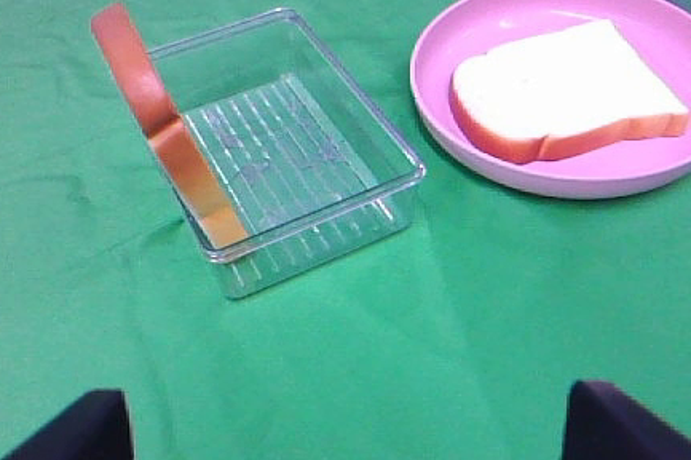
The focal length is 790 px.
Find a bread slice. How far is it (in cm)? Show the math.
Location: (564, 93)
Edges: (454, 114), (654, 74)
Size in the image = sqrt((654 - 454)**2 + (114 - 74)**2) = 204 px
Actual size ~ 13.1 cm
Depth = focal length * actual size / size in the image = 790 * 13.1 / 204 = 50.7 cm
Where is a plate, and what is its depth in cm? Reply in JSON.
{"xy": [677, 45], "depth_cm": 54.7}
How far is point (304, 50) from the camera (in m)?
0.54
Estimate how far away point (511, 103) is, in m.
0.51
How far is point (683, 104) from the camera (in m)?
0.52
